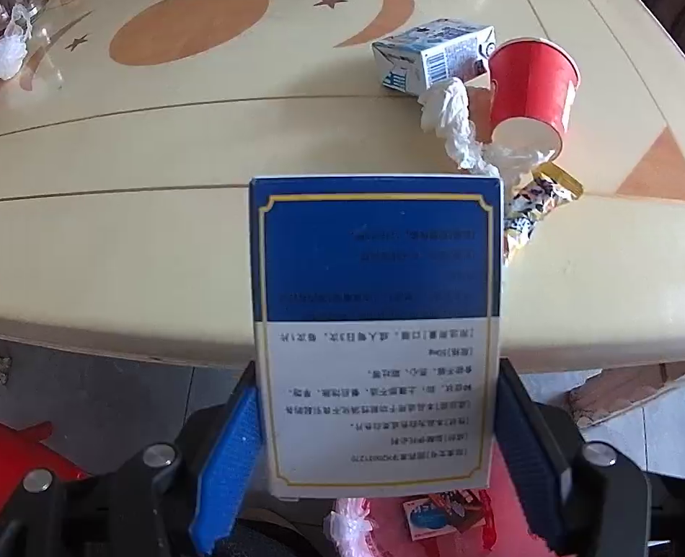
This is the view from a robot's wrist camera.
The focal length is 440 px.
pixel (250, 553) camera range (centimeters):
27.1
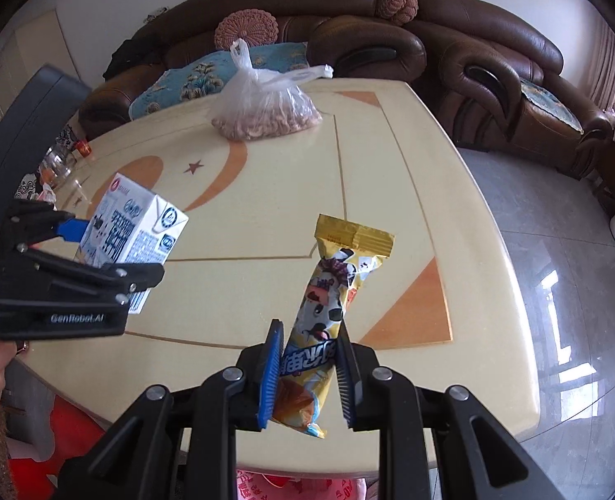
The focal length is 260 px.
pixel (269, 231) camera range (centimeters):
29.9
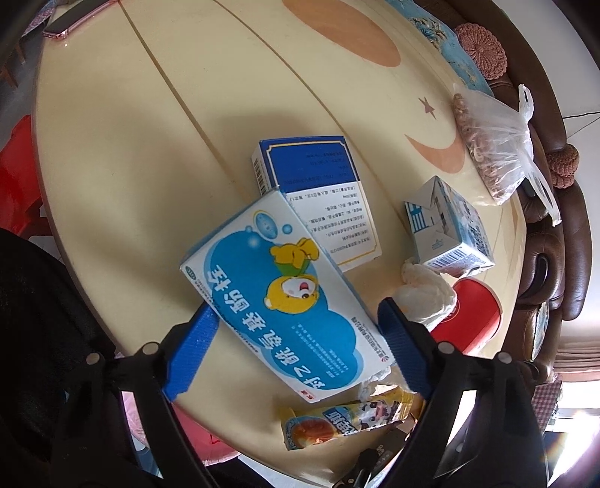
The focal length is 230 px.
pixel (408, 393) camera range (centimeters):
13.8
